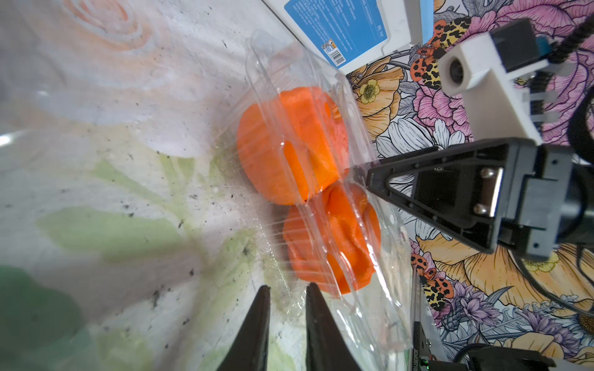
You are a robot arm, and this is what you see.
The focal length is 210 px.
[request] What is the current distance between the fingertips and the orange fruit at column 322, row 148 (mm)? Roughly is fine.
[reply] 72 mm
